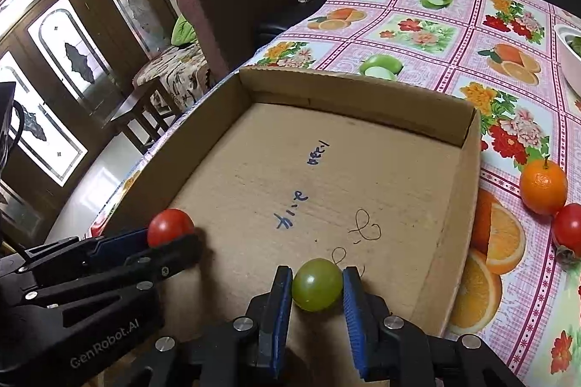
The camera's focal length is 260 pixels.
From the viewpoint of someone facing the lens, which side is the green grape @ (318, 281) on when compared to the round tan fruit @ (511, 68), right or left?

Right.

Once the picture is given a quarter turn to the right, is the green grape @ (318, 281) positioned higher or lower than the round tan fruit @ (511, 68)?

Higher.

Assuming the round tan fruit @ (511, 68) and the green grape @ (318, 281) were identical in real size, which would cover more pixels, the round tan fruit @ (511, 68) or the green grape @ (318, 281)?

The green grape.

